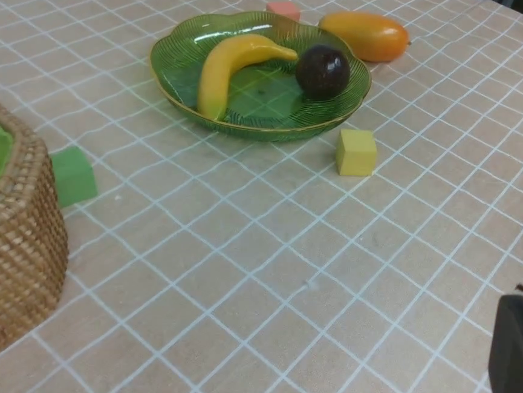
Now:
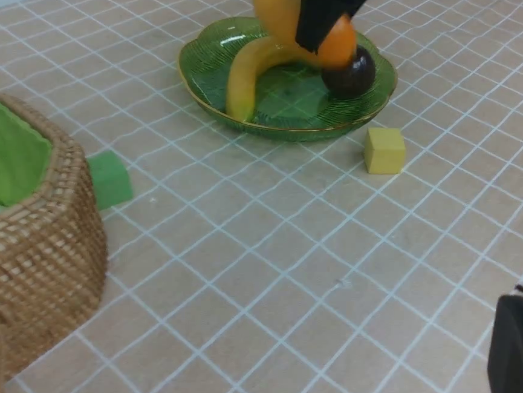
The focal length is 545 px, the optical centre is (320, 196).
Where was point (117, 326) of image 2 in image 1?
[76, 326]
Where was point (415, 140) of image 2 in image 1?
[386, 143]
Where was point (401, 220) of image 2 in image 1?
[370, 222]
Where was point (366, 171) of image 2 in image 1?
[337, 173]
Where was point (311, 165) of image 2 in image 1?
[282, 165]
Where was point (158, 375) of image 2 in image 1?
[117, 377]
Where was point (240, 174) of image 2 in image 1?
[209, 173]
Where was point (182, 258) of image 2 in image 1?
[145, 258]
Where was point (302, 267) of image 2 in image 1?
[269, 268]
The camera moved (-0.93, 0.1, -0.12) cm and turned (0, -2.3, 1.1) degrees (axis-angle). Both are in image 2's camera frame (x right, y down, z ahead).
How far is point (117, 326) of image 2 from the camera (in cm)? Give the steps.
Match in image 1: (76, 326)
Lens distortion: small
Without the rotation = (76, 326) rotated by (0, 2.3, -1.1) degrees = (104, 328)
Shift in x = 104 − 117 = -13 px
Pixels from centre = 104 − 320 = -216 px
Depth = (focal length × move right − pixels from centre × move ahead) / shift = (545 × (-0.93) − (-216) × (-0.12)) / (-13) = (-506.85 − 25.92) / (-13) = -532.77 / (-13) = 41.0 cm
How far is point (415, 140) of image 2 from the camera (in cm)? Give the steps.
Match in image 1: (386, 143)
Lens distortion: small
Without the rotation = (386, 143) rotated by (0, 2.3, -1.1) degrees = (407, 141)
Shift in x = 407 − 415 = -8 px, too small to triangulate
Depth ≈ 63.6 cm
